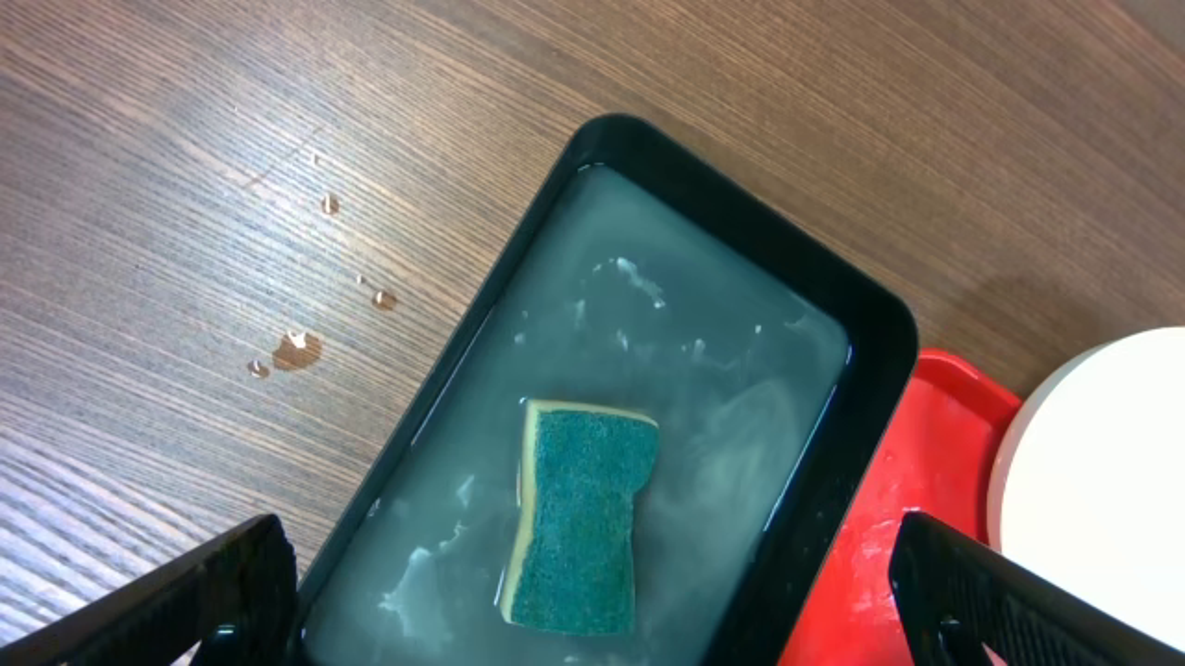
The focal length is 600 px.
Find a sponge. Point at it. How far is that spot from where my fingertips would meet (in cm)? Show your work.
Where the fingertips would meet: at (586, 546), depth ≈ 9.5 cm
Sponge: at (584, 518), depth ≈ 24.7 cm
Ahead = object depth - fingertip depth = 24.7 - 9.5 = 15.2 cm
Right of the fingertips ≈ -0.3 cm
Down from the fingertips ≈ 4.2 cm
Total distance = √(ahead² + right² + down²) = √(15.2² + (-0.3)² + 4.2²) = 15.8 cm
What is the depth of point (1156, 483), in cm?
34.1
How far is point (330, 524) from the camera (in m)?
0.254
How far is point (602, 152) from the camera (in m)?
0.277
